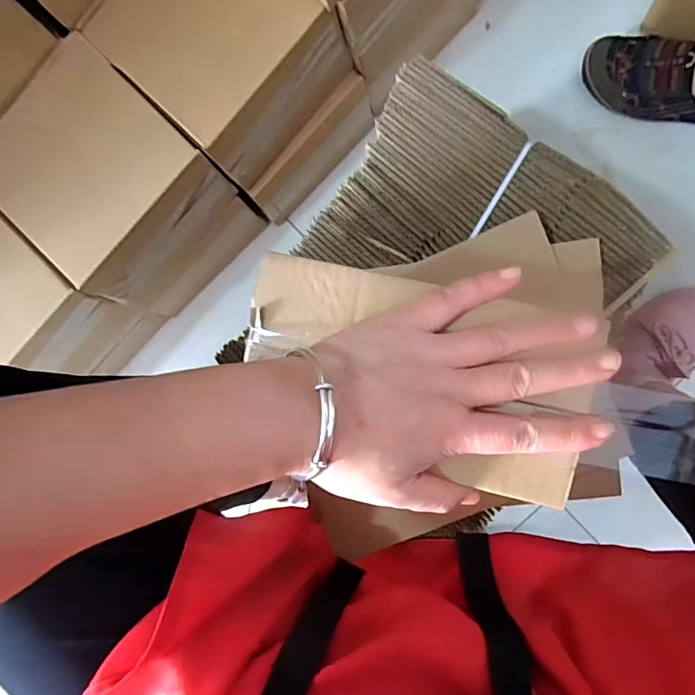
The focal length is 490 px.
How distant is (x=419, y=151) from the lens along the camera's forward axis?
492mm

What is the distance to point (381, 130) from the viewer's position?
50.1 cm

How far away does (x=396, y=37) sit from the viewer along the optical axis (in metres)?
0.632

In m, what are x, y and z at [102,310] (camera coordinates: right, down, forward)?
(-0.289, -0.036, 0.634)

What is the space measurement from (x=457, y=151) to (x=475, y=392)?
31.7 centimetres

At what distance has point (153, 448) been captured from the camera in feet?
0.668

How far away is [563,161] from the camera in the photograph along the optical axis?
1.510 feet

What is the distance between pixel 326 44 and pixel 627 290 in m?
0.417

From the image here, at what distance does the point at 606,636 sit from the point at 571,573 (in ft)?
0.253

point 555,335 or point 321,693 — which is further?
point 321,693

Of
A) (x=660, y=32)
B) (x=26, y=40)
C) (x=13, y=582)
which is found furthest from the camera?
(x=660, y=32)

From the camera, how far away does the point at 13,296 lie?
59.0 centimetres

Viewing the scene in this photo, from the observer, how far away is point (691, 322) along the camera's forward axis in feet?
2.021

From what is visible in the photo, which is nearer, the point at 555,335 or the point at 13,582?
the point at 13,582

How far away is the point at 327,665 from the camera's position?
30.8cm

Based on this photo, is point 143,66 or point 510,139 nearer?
point 510,139

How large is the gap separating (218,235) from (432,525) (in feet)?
1.601

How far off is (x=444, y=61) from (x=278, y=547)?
686mm

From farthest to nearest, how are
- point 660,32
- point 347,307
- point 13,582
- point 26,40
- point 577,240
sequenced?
1. point 660,32
2. point 26,40
3. point 577,240
4. point 347,307
5. point 13,582

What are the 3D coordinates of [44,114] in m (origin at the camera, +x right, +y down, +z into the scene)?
(-0.313, -0.237, 0.596)

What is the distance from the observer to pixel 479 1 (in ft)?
2.334

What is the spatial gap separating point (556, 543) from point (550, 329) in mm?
281

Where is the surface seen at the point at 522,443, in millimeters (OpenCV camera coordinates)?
(92, 51, 241)
